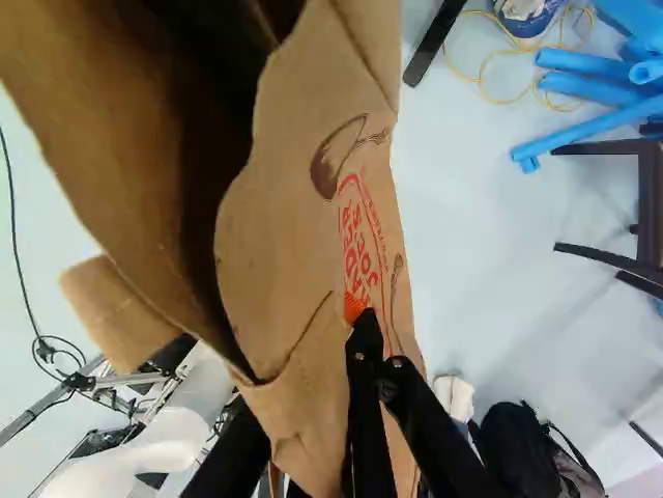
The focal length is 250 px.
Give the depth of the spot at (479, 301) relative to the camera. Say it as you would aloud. one hundred twenty-five centimetres
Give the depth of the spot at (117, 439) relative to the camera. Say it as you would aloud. one hundred fifty-eight centimetres
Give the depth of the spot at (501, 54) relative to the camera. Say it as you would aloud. ninety-one centimetres
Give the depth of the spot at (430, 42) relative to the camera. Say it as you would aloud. eighty-seven centimetres
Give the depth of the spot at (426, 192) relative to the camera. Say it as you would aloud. one hundred nine centimetres
